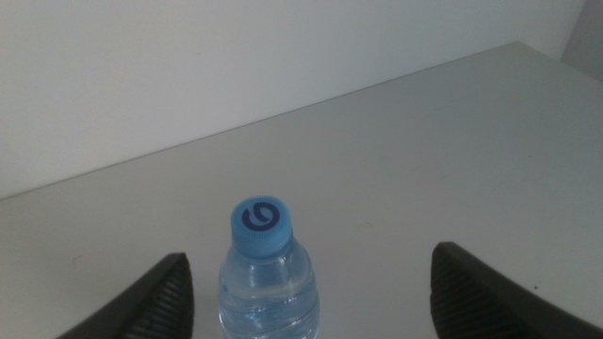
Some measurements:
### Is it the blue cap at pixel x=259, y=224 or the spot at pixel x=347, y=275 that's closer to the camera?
The blue cap at pixel x=259, y=224

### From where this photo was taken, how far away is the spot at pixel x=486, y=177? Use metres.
0.472 m

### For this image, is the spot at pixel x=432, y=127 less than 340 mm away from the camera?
No

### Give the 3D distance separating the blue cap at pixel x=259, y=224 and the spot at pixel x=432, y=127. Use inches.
14.8 in

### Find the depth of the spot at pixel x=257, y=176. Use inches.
18.3 in

